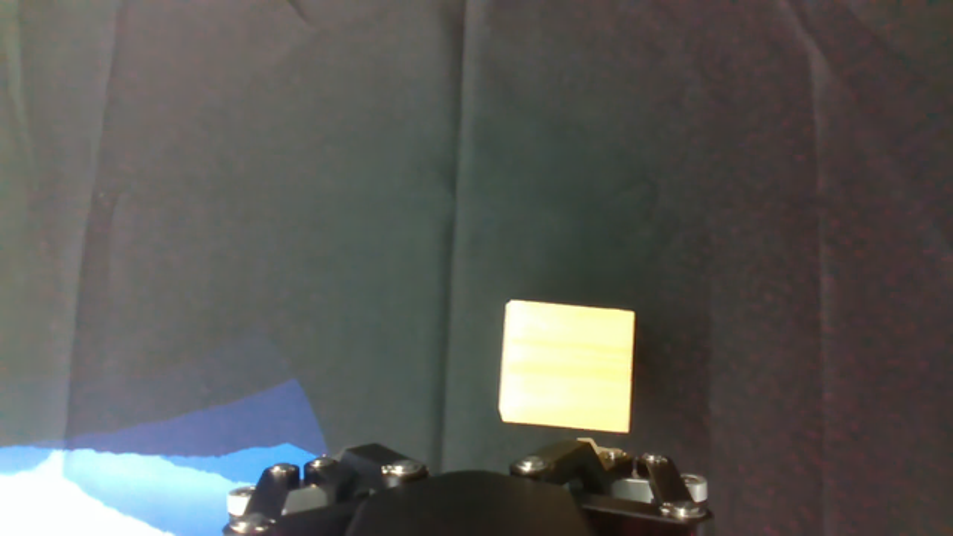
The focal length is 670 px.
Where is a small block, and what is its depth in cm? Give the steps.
Location: (568, 341)
Edge pixels: (502, 361), (631, 372)
Size in pixels = √((631 - 502)² + (372 - 361)²) = 129 px
Real size ≈ 6.3 cm
Depth = focal length · real size / size in pixels = 670 · 6.3 / 129 = 32.7 cm
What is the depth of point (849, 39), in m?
0.407
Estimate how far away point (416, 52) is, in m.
0.404
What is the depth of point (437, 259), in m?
0.391
